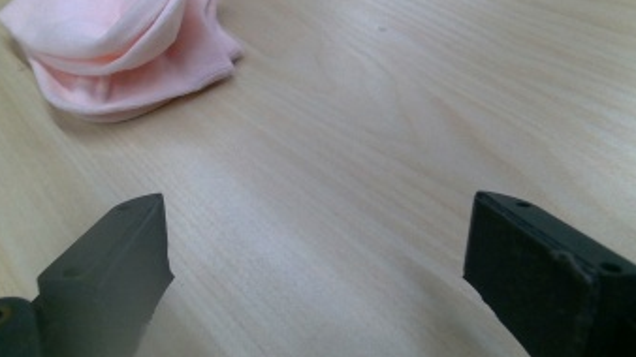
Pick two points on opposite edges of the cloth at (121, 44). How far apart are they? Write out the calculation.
Physical span: about 9.1 cm
Edge pixels: (19, 44), (238, 44)
Apparent span = 238 - 19 = 219 px
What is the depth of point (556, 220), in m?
0.079
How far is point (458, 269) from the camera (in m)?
0.120
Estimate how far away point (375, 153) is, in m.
0.145
